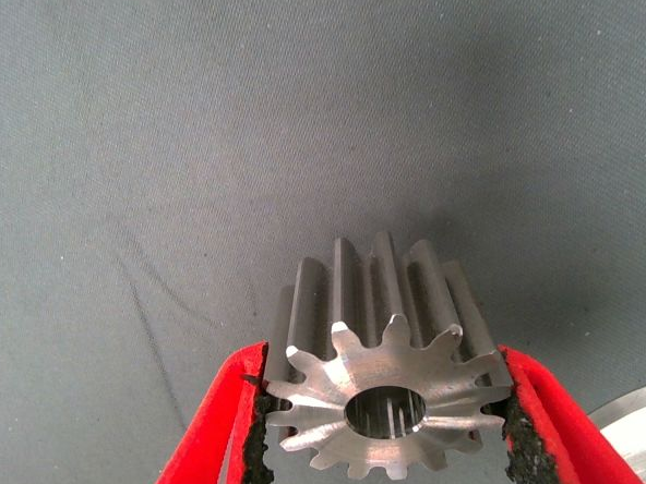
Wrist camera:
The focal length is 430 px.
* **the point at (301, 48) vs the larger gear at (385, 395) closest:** larger gear at (385, 395)
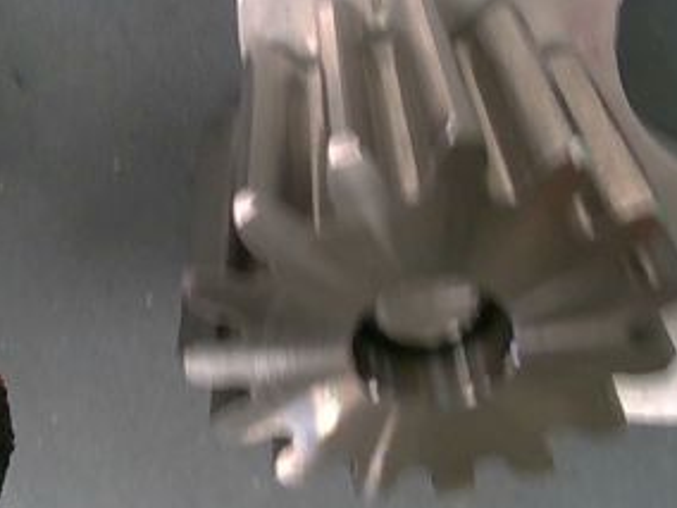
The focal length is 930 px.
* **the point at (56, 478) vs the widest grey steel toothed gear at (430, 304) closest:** widest grey steel toothed gear at (430, 304)
